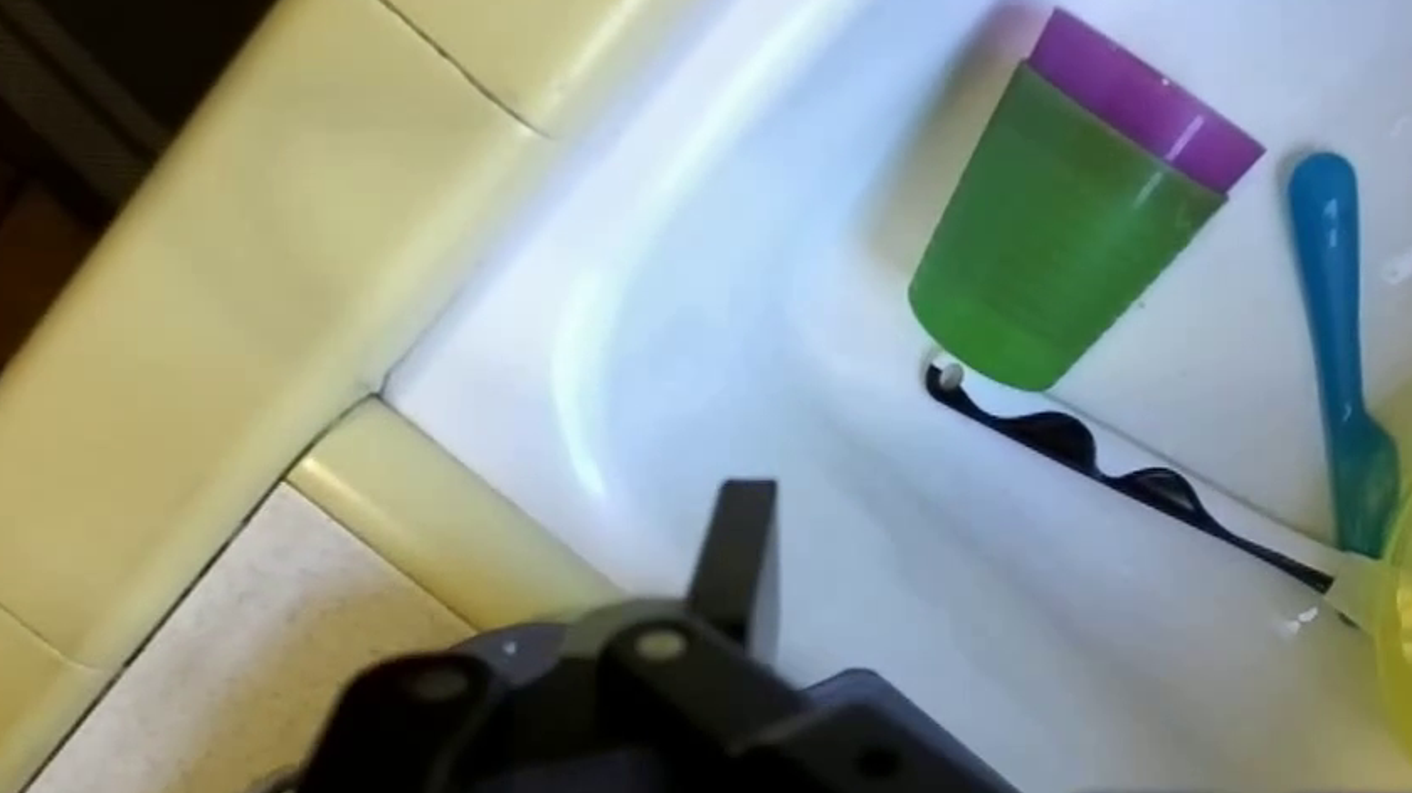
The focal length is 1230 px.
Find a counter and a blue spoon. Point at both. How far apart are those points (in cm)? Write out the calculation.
Counter: pixel (207, 276), depth: about 24.9 cm
Blue spoon: pixel (1333, 313), depth: about 42.8 cm
Offset across the image: about 29.4 cm
Depth offset = 42.8 - 24.9 = 17.9 cm
Straight-line distance = sqrt(offset across the image^2 + depth offset^2) = sqrt(29.4^2 + 17.9^2) = 34.4 cm
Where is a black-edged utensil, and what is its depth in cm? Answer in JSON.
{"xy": [1115, 469], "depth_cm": 44.1}
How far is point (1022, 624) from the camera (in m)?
0.453
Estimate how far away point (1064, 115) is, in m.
0.349
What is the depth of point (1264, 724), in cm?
46.2
